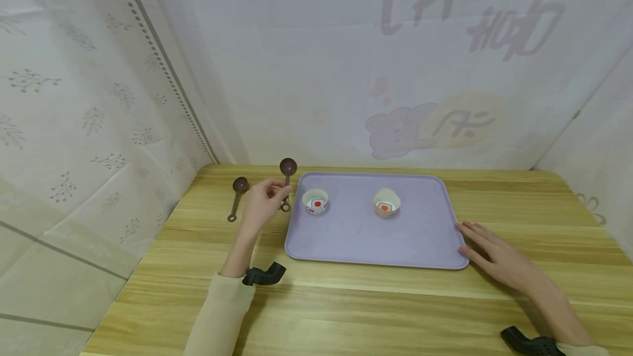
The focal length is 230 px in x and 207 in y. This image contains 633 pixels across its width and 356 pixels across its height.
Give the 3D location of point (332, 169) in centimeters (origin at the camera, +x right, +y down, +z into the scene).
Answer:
(2.6, -2.6, 66.1)

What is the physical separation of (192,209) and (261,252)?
0.231m

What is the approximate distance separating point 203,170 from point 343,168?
0.411 metres

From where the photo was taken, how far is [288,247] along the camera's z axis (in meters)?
0.499

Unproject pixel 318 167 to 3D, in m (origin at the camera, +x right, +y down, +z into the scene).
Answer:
(-0.014, -0.032, 0.666)

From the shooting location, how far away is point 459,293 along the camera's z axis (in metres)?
0.424

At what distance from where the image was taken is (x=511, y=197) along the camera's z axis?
567 mm

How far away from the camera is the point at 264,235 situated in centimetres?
52.1

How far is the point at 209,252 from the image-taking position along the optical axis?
510mm

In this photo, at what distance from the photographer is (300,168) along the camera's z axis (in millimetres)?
667

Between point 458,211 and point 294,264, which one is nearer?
point 294,264

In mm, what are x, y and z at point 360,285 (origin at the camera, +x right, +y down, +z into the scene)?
(72, 228, 439)

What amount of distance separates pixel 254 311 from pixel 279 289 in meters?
0.058

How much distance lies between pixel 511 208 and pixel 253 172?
661 millimetres

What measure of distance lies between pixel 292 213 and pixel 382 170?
285 millimetres

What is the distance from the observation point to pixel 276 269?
1.281 feet

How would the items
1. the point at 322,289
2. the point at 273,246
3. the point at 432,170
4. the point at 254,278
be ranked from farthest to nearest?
the point at 432,170 > the point at 273,246 > the point at 322,289 > the point at 254,278

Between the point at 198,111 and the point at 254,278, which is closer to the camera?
the point at 254,278

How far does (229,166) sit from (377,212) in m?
0.448

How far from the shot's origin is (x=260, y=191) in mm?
425

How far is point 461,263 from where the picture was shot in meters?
0.462

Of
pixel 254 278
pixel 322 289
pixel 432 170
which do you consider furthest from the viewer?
pixel 432 170

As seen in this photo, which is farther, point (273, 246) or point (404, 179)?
point (404, 179)
